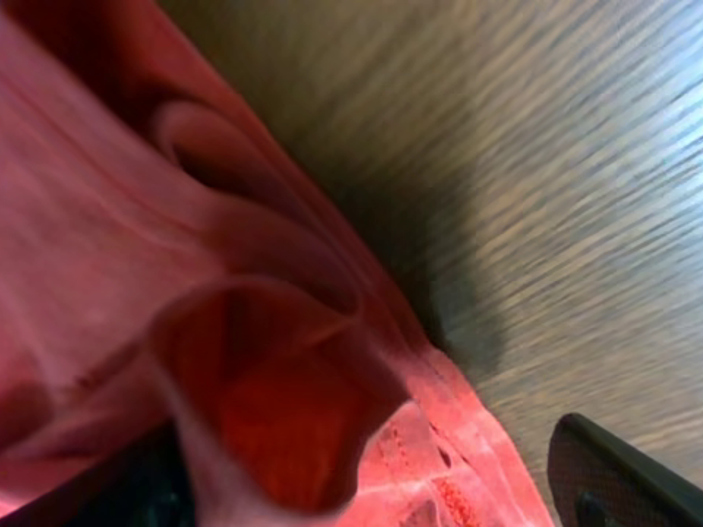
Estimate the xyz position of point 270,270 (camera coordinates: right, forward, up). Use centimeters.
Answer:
(-1.6, 9.5, -0.1)

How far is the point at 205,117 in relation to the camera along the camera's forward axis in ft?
0.28

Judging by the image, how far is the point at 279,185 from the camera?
9.0cm

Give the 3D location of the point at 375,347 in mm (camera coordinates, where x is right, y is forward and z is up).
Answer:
(5, 105, -19)

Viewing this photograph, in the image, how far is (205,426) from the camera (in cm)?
9.2

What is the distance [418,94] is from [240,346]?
0.06 m

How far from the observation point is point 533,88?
77mm

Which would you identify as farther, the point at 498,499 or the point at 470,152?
the point at 498,499

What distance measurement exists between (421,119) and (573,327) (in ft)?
0.18

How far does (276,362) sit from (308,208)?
35 mm

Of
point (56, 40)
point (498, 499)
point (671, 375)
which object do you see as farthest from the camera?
point (498, 499)

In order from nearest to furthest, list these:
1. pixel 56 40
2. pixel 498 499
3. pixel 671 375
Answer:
1. pixel 56 40
2. pixel 671 375
3. pixel 498 499

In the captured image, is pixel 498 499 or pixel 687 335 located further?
pixel 498 499

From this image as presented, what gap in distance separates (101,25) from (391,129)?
5.1 cm

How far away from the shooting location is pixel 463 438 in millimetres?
120

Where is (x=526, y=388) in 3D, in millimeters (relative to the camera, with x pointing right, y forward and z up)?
(43, 113, -30)

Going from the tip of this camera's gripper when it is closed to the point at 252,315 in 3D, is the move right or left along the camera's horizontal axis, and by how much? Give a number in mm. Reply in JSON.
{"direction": "left", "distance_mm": 25}

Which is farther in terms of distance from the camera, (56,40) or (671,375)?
(671,375)

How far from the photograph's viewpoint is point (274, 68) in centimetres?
8.3

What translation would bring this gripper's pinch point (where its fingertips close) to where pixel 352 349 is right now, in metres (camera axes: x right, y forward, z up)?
(-0.005, 0.011, 0.016)

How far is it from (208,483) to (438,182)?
0.07 m

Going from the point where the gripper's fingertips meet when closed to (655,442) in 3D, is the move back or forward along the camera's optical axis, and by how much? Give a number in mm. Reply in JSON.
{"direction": "forward", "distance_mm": 21}

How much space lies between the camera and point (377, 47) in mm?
78

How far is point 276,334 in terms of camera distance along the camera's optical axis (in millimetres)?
102

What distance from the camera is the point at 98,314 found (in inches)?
3.83

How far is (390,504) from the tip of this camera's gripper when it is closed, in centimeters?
4.4

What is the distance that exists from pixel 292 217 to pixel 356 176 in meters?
0.01
